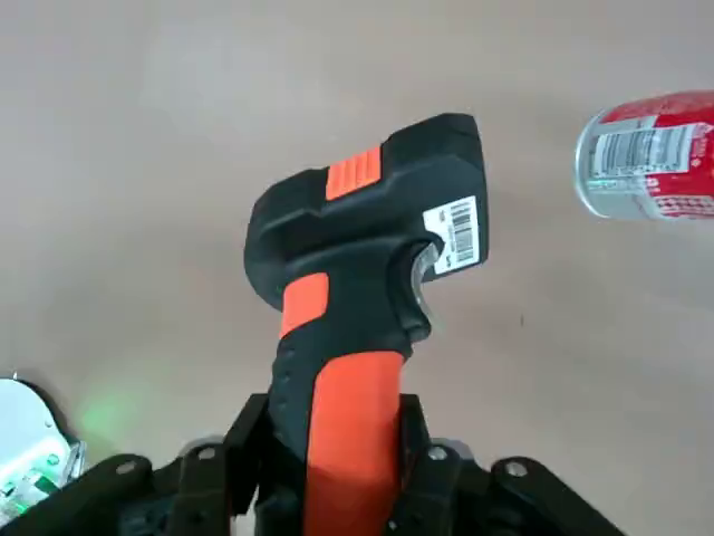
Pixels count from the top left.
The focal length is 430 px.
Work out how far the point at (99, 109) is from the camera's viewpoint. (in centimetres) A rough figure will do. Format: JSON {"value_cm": 51}
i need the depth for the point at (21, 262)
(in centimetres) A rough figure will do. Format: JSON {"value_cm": 57}
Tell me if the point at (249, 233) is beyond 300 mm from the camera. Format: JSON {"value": false}
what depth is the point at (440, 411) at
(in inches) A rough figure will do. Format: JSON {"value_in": 18}
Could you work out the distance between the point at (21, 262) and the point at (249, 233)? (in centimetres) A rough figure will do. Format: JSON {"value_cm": 58}
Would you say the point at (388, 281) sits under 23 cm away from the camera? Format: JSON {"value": true}
